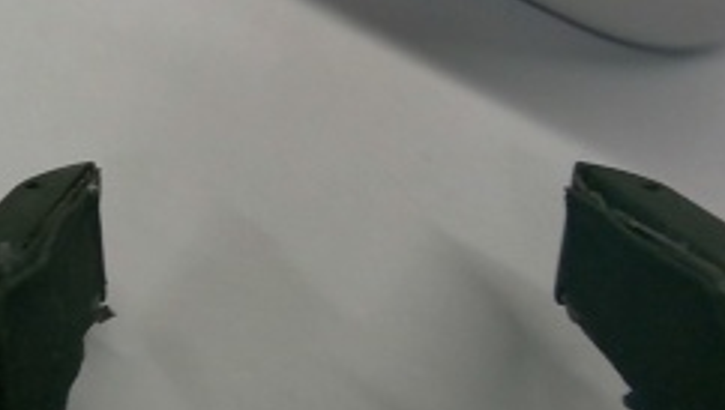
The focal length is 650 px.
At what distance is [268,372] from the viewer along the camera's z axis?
0.111 metres

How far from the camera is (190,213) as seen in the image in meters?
0.123

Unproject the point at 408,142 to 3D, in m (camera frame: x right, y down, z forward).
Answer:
(0.009, -0.013, 0.134)

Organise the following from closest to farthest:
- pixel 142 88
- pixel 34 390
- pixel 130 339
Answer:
pixel 34 390, pixel 130 339, pixel 142 88

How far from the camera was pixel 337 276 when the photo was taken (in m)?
0.120

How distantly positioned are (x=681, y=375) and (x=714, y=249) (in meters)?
0.014

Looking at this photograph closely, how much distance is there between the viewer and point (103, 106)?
0.430 ft

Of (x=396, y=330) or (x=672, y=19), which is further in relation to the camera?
(x=672, y=19)

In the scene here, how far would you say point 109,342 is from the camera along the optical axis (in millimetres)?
110

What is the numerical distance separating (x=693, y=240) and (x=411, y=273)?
0.177 feet

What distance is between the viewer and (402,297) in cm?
12.0

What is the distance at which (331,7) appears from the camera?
148mm

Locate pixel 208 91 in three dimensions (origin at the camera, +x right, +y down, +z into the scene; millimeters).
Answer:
(-33, -24, 135)

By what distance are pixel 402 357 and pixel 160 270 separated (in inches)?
1.81

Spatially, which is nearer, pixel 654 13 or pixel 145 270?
pixel 145 270

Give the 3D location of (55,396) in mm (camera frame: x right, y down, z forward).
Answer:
(-36, 22, 73)

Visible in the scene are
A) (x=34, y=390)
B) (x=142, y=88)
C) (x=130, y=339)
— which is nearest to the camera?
(x=34, y=390)

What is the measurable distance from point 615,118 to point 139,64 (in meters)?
0.102

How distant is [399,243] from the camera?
0.124 meters

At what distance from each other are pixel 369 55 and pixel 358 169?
1.14 inches

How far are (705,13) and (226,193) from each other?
0.327 feet

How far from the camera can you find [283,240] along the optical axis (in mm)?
122

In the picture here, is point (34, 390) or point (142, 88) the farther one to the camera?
point (142, 88)
